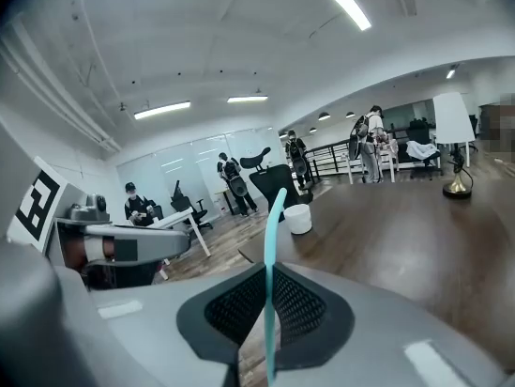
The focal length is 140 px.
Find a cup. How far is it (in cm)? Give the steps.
Pixel: (298, 220)
Edges: (286, 222), (311, 217)
Span in pixels = √((311 − 286)² + (222 − 217)²) = 25 px
Physical span ≈ 9.3 cm
Distance = focal length × physical span ÷ span in pixels = 140 × 9.3 ÷ 25 = 52.1 cm
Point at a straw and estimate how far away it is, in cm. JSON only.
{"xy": [272, 239], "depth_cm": 10.5}
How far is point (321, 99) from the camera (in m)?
3.511
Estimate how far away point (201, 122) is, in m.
3.607
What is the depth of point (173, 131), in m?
3.188
